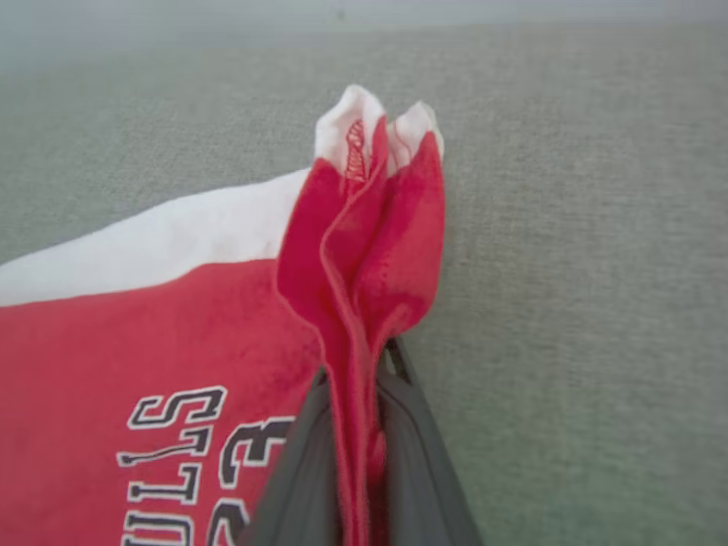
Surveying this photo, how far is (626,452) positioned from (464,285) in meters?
0.058

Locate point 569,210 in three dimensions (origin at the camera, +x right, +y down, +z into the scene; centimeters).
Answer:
(6.1, -1.9, 11.1)

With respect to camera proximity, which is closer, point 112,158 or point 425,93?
point 425,93

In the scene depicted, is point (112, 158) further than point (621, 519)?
Yes

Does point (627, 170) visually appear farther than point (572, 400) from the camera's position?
Yes

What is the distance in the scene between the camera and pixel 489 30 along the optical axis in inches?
6.09

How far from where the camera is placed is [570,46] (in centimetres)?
13.9

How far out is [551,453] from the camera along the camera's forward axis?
3.40 inches

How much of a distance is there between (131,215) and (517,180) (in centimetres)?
15.7

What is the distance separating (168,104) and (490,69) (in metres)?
0.158

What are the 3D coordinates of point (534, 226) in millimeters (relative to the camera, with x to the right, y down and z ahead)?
(51, -14, 112)

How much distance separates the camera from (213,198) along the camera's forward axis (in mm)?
150

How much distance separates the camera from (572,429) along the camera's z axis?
87 millimetres

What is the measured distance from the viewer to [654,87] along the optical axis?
0.122 meters

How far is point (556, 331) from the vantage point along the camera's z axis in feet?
0.320

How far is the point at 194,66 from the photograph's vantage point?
0.208 metres

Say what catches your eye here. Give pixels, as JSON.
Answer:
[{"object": "garment", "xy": [76, 342]}]

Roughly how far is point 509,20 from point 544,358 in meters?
0.138
